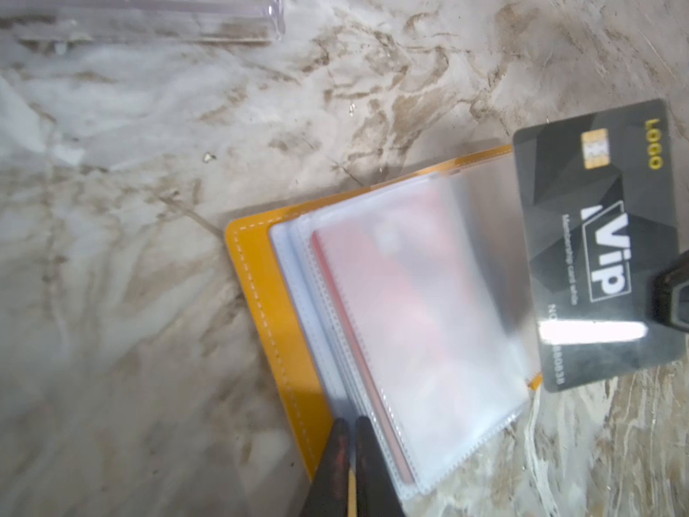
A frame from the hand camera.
At what distance from the camera does the dark red card @ (x=391, y=291) appear? I need it in mm. A rough figure will do. 103
How far apart are pixel (x=8, y=48) and pixel (x=559, y=452) in real space, point to point? I need it in mm. A rough figure will do. 252
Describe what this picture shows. A gripper holds a black card above an open yellow-orange card holder with clear plastic sleeves on a marble-patterned surface.
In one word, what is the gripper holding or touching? Card
Depth check: is pixel (x=559, y=452) in front of pixel (x=414, y=401) from the camera's point of view? Write 1 for yes and 0 for no. 0
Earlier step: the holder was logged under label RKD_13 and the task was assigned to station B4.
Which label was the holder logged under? Label RKD_13
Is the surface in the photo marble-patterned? Yes, it has a marble-like pattern.
